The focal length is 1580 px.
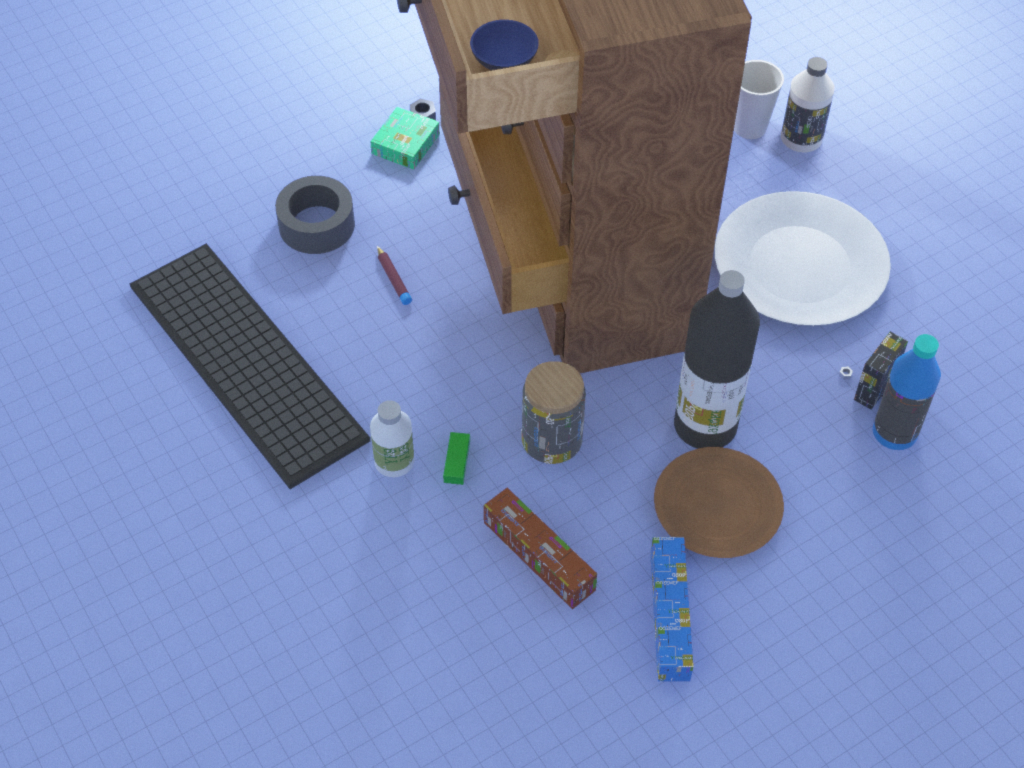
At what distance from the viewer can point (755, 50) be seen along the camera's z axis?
102.92 inches

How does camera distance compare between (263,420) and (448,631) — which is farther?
(263,420)

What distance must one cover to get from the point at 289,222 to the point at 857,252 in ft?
2.763

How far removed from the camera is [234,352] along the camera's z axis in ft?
7.293

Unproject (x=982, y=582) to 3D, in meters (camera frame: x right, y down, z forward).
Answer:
(0.606, 0.256, 2.034)

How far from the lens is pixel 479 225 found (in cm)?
215.1

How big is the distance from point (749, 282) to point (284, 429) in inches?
27.93

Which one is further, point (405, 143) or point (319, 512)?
point (405, 143)

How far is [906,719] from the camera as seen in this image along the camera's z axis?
6.308 feet

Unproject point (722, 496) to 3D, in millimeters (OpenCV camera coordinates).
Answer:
(280, 150, 2103)

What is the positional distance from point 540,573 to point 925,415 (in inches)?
21.96

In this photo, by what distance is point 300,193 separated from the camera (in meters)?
2.372

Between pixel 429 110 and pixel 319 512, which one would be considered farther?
pixel 429 110

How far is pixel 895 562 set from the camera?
2.050m

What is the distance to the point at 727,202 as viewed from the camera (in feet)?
7.927

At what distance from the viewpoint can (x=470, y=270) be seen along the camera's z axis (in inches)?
91.92

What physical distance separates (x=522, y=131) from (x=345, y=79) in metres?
0.564
